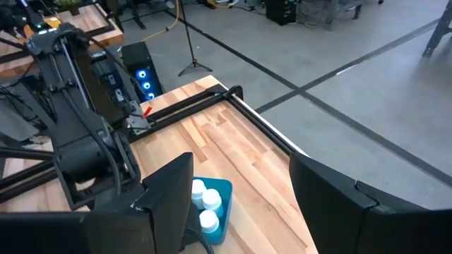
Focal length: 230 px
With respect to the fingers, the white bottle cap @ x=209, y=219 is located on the left.
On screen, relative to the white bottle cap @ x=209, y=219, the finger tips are higher.
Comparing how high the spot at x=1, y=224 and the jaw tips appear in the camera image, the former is lower.
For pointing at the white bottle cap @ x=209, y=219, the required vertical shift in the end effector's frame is down.
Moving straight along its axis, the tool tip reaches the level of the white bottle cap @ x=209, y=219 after 26cm.
